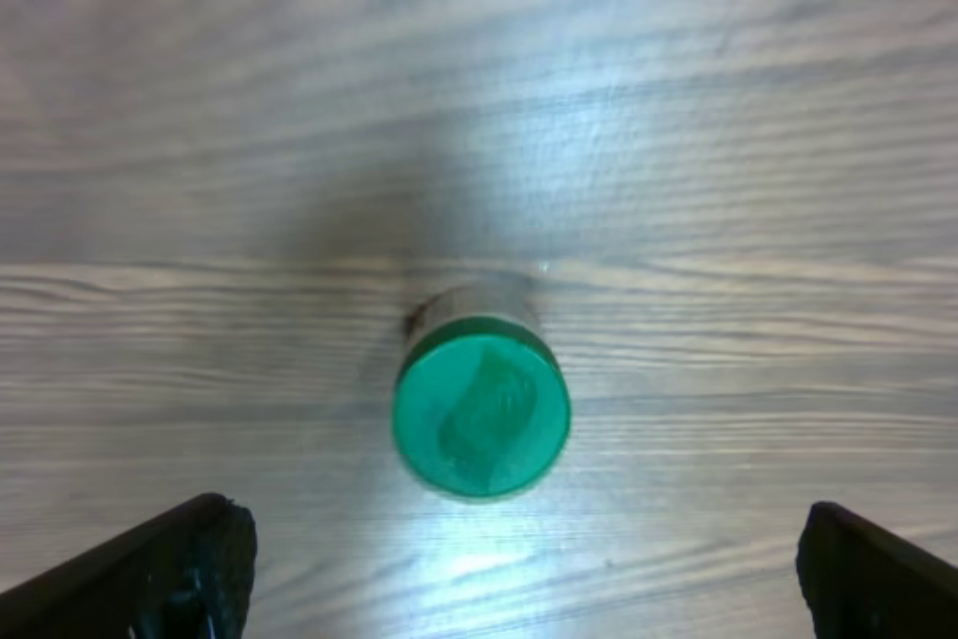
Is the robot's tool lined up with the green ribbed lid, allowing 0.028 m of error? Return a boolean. False
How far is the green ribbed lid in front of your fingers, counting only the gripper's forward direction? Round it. 0.10 m.
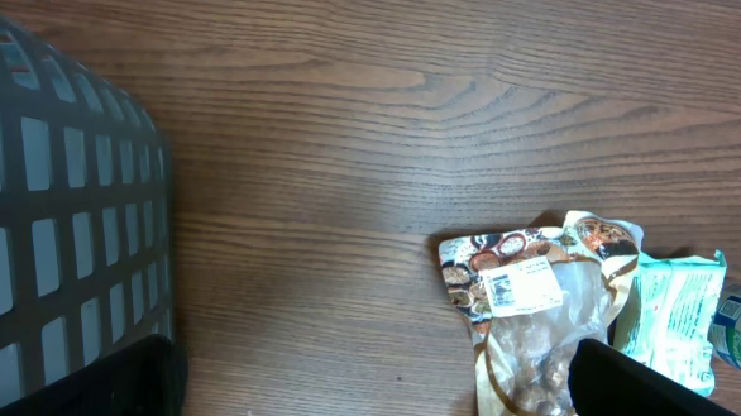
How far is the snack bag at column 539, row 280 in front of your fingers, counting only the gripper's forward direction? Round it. 0.17 m.
